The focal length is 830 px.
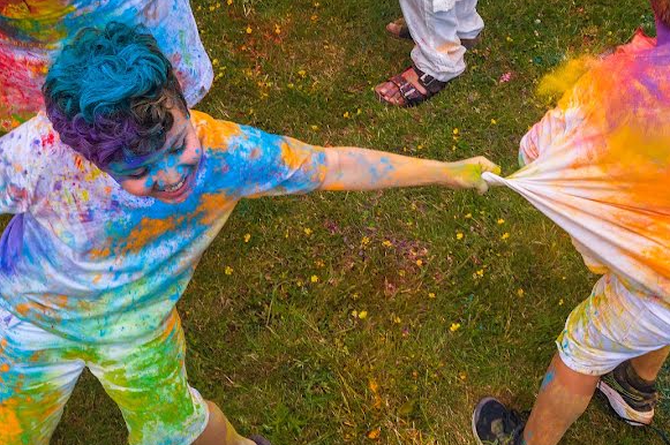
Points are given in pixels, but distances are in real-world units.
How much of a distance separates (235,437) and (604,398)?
138cm

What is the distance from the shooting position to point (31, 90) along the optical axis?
2536mm

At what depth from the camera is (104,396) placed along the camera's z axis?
3102 millimetres

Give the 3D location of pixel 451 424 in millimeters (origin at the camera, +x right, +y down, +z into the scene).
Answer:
(433, 751, 3059)

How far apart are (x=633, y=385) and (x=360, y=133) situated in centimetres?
171

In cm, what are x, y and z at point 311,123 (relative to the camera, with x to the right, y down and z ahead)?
(-11, -48, 399)

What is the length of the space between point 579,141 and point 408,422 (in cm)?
136

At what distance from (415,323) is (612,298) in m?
1.09

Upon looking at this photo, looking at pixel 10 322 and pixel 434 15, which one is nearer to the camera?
pixel 10 322

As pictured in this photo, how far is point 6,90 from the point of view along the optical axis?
2559 mm

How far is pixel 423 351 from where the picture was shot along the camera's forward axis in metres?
3.22

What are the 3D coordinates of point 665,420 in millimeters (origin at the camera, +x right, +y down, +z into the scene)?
(1238, 740, 3055)

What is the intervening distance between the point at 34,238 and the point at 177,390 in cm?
58

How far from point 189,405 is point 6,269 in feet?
2.06

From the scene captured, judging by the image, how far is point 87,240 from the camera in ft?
6.45

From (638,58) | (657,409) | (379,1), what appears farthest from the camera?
(379,1)

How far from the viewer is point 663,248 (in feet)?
6.97

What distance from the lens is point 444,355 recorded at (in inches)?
127

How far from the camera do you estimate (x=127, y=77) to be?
1663 millimetres

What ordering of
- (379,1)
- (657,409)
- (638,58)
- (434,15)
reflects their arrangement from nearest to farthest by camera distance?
(638,58) < (657,409) < (434,15) < (379,1)

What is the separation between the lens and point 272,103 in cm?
406

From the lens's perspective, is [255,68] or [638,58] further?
[255,68]

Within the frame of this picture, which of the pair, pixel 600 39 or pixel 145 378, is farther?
pixel 600 39
